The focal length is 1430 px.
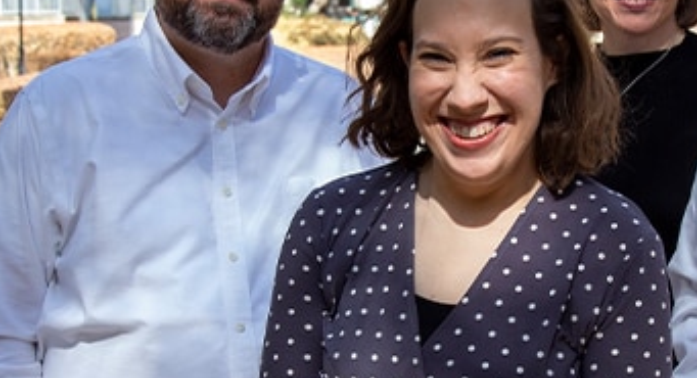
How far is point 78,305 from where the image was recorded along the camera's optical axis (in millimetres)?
2810

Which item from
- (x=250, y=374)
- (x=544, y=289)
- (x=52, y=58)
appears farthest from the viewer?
(x=52, y=58)

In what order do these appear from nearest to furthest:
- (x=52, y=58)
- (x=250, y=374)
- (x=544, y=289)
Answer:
(x=544, y=289), (x=250, y=374), (x=52, y=58)

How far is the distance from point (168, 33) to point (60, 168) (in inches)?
13.5

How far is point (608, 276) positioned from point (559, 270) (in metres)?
0.07

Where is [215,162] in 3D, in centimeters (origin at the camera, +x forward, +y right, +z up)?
(287, -26, 5)

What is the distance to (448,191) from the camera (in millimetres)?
2235

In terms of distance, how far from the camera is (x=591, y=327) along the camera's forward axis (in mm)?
2047

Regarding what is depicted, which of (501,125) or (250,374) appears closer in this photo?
(501,125)

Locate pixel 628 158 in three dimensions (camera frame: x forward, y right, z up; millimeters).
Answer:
(3211, 635, 70)

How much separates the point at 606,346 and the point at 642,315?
73mm

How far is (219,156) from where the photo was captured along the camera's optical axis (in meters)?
2.88

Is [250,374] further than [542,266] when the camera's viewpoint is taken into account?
Yes

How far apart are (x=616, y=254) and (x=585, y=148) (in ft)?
0.61

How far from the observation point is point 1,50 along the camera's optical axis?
3499cm

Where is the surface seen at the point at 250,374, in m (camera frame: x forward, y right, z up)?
(2.74, -0.18, -0.35)

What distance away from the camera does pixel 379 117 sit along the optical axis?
2.37m

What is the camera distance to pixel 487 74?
6.90 ft

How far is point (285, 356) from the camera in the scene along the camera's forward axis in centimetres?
218

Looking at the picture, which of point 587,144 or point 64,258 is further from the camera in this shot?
point 64,258

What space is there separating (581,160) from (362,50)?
0.46 metres

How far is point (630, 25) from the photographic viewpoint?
330 centimetres

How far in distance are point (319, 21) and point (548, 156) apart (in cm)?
3323
